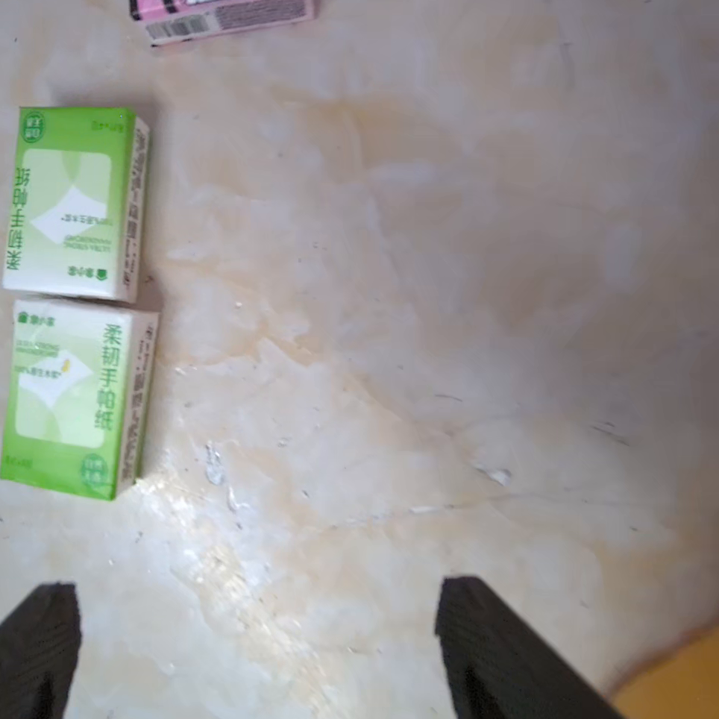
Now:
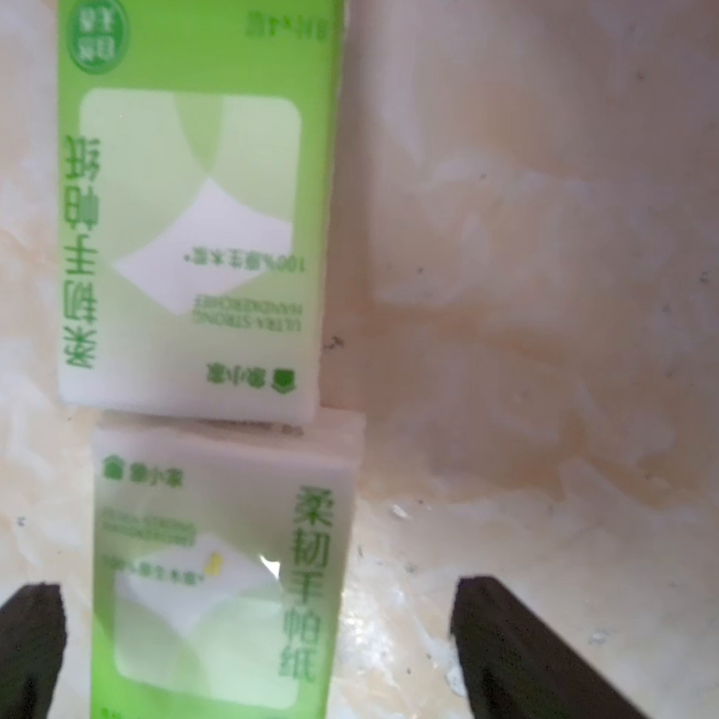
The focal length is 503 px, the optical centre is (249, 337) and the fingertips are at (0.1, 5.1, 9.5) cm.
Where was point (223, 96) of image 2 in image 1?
[81, 152]
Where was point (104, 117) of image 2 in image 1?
[33, 160]
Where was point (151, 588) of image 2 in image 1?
[35, 381]
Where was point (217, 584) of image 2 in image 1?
[67, 377]
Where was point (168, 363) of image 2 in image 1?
[51, 266]
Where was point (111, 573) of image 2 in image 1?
[17, 375]
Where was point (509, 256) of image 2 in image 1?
[228, 235]
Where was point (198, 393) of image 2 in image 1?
[64, 280]
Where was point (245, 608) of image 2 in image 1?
[79, 390]
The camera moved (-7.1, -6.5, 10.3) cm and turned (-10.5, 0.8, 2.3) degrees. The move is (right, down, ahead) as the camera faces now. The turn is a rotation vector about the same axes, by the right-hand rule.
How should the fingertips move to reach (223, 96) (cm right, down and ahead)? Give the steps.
Same point in image 1: (81, 152)
Lens distortion: small
With the camera's turn undone = (81, 152) rotated by (10.5, -0.8, -2.3) degrees = (48, 45)
Shift in x = 48 - 223 = -175 px
Pixels from centre = 48 - 249 = -201 px
Depth = (focal length * move right - pixels from centre * move ahead) / shift = (503 * (-7.1) - (-201) * 10.3) / (-175) = (-3571.3 - (-2070.3)) / (-175) = -1501 / (-175) = 8.6 cm
Right of the camera: about -0.5 cm
Down from the camera: about -3.8 cm
Offset = (right, down, depth) - fingertips = (-0.5, -3.8, 8.6) - (0.1, 5.1, 9.5) = (-0.6, -8.9, -0.9) cm
Between the fingers? no
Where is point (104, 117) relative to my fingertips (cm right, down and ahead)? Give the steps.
Same point in image 1: (33, 160)
Lens distortion: small
With the camera's turn undone = (33, 160) rotated by (10.5, -0.8, -2.3) degrees = (-4, 57)
Shift in x = -4 - 104 = -108 px
Pixels from centre = -4 - 249 = -253 px
Depth = (focal length * move right - pixels from centre * move ahead) / shift = (503 * (-7.1) - (-253) * 10.3) / (-108) = (-3571.3 - (-2605.9)) / (-108) = -965.4 / (-108) = 8.9 cm
Right of the camera: about -2.6 cm
Down from the camera: about -3.6 cm
Offset = (right, down, depth) - fingertips = (-2.6, -3.6, 8.9) - (0.1, 5.1, 9.5) = (-2.7, -8.7, -0.6) cm
Between the fingers? no
